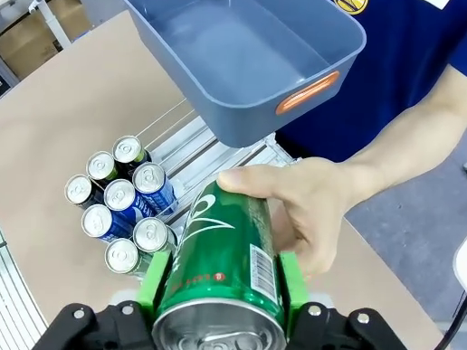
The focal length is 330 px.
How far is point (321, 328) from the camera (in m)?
0.091
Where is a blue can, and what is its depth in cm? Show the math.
Pixel: (123, 200)
Edge pixels: (115, 212), (139, 193)
Apparent span = √((139 − 115)² + (212 − 193)²) = 31 px
True span ≈ 4.6 cm
Depth = focal length × true span ÷ apparent span = 330 × 4.6 ÷ 31 = 49.0 cm
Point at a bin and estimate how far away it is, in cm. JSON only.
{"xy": [256, 48], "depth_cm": 42.5}
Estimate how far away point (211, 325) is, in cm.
10.2
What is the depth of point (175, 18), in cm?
45.4
